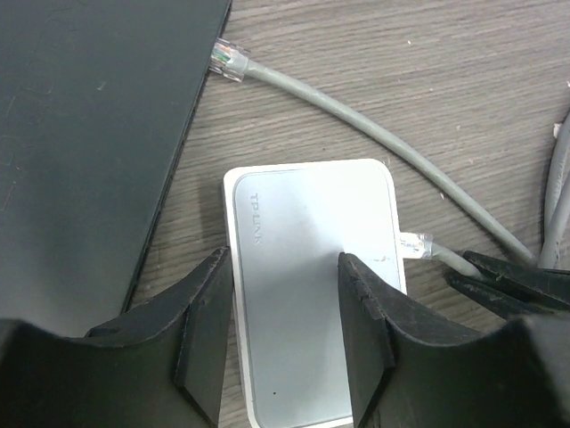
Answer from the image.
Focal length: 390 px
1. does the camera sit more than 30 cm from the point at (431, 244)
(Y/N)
N
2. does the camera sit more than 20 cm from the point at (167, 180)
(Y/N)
N
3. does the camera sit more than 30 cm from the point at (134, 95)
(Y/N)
N
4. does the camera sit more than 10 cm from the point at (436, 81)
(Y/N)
Y
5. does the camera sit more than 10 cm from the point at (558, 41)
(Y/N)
Y
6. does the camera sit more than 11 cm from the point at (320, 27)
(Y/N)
Y
